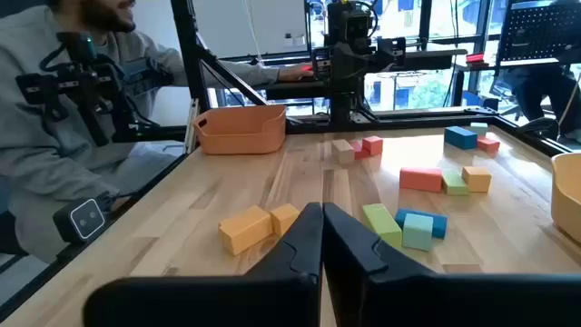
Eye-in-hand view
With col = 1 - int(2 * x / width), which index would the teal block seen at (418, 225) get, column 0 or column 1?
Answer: column 0
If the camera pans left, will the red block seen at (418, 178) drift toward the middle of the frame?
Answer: no
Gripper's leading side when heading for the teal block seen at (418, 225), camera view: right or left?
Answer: right
